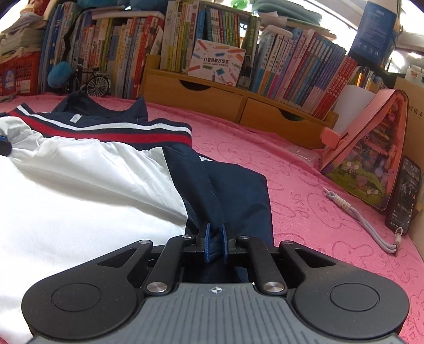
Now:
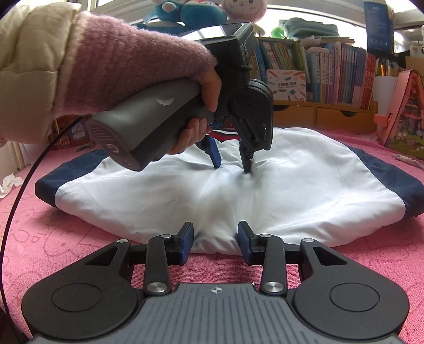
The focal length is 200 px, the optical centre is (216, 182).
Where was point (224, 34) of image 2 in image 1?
out of view
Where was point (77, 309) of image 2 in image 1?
on the gripper
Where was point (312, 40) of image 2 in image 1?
[275, 17]
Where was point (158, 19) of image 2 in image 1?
out of view
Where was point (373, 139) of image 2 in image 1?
[311, 157]
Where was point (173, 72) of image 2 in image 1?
out of view
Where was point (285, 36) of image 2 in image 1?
[245, 8]
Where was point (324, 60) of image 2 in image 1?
[280, 45]
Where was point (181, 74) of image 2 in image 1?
out of view
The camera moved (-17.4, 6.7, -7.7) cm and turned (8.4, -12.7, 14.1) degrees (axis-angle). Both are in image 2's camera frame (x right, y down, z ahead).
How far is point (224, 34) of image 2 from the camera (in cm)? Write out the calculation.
In image 1: out of view, so can't triangulate
Depth by eye ≈ 14.5 cm
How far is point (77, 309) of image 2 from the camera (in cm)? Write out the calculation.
In image 1: it moves with the camera, so can't triangulate
Depth by eye ≈ 3.9 cm
